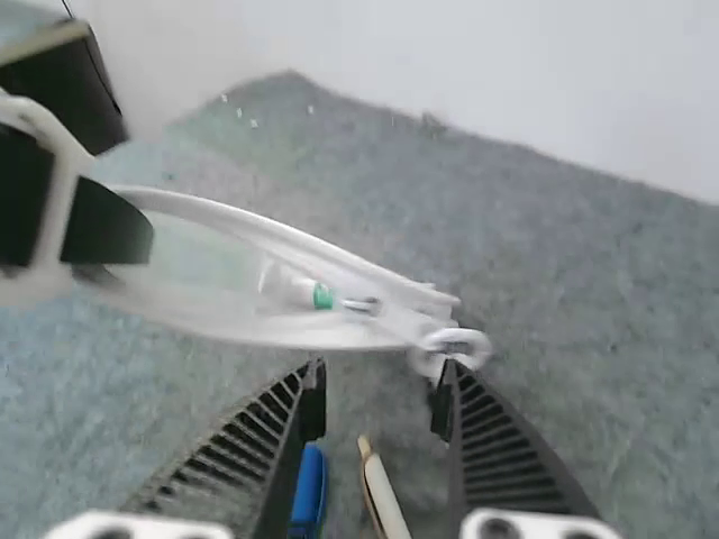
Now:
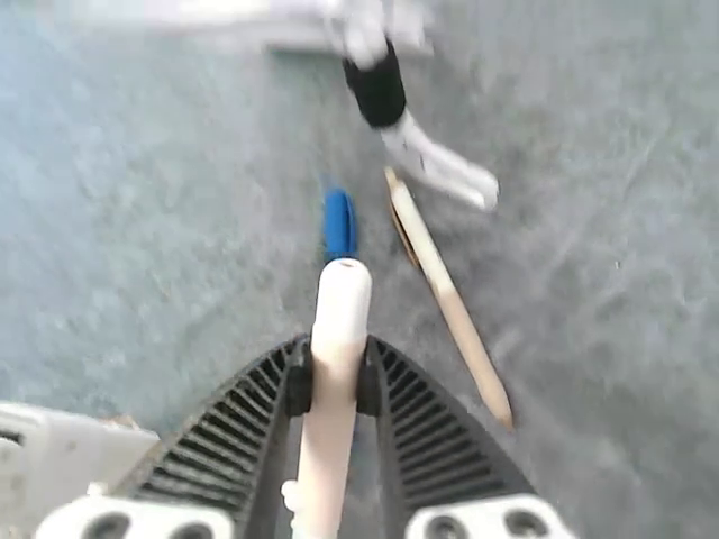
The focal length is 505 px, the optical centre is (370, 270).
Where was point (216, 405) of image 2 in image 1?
on the gripper
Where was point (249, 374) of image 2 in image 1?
on the gripper
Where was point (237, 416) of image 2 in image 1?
on the gripper
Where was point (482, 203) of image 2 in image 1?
hidden
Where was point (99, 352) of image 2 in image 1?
out of view
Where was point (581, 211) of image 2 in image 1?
hidden
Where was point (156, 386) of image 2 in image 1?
out of view
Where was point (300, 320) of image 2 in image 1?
out of view
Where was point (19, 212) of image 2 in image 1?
out of view
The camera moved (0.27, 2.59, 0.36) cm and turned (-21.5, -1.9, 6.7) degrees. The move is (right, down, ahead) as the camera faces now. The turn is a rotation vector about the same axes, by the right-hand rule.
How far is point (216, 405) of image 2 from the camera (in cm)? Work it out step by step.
Match in image 1: it moves with the camera, so can't triangulate
Depth by eye ≈ 10.3 cm
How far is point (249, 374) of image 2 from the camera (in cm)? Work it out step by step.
Match in image 1: it moves with the camera, so can't triangulate
Depth by eye ≈ 11.5 cm
